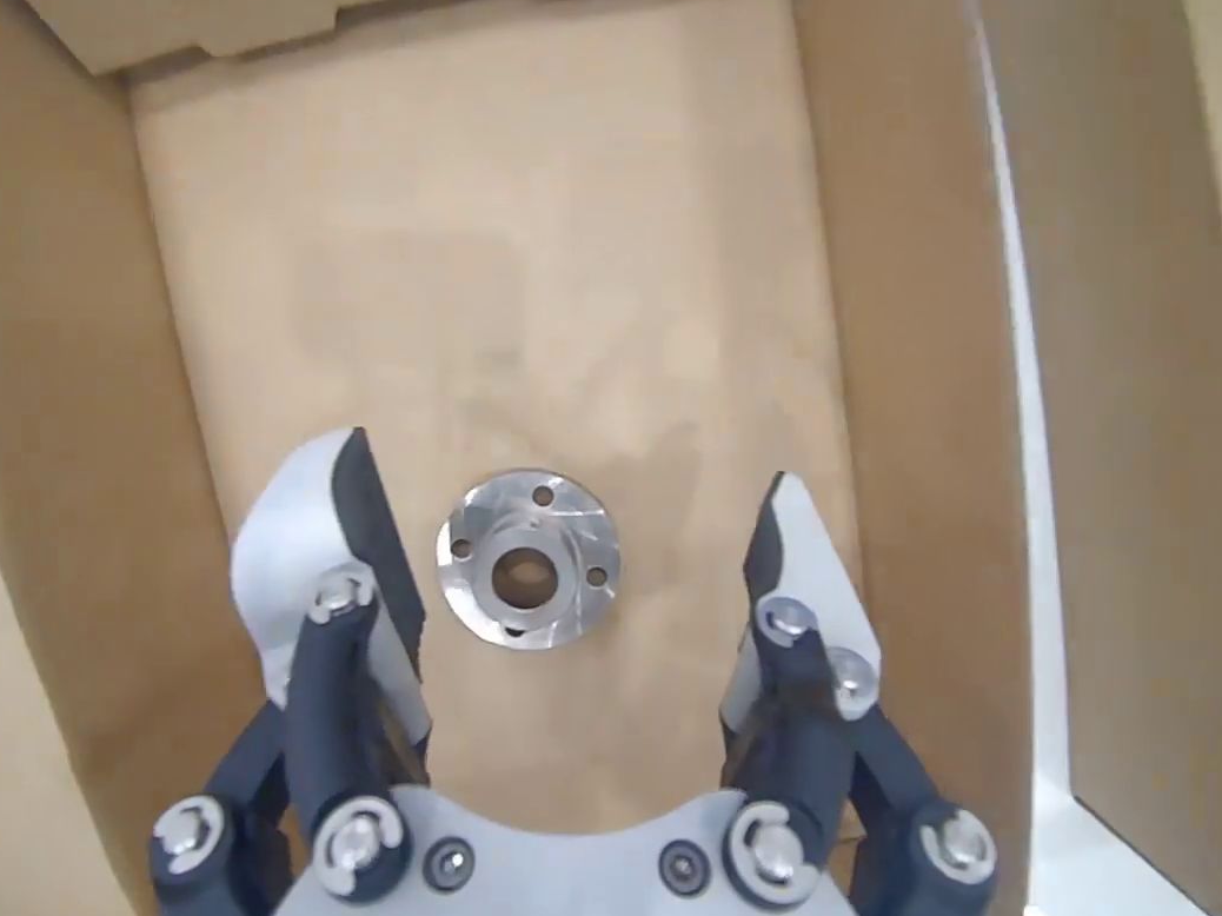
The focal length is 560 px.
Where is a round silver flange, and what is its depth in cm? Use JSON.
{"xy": [526, 578], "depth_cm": 17.5}
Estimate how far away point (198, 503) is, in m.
0.165
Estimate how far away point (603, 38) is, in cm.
15.2
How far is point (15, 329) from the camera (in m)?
0.122
